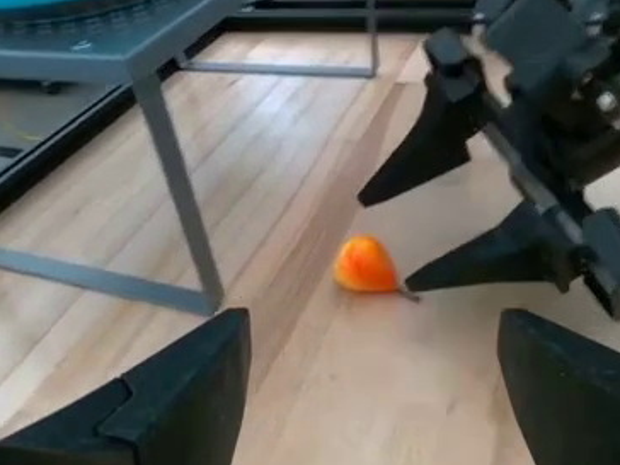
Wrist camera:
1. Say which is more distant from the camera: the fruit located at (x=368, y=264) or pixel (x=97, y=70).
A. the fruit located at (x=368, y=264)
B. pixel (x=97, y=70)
A
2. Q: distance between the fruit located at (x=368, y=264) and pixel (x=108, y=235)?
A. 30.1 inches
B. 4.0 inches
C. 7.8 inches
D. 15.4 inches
C
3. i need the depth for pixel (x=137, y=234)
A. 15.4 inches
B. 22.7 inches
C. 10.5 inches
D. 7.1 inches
A
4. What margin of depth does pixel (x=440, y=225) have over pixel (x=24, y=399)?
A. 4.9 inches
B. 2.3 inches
B
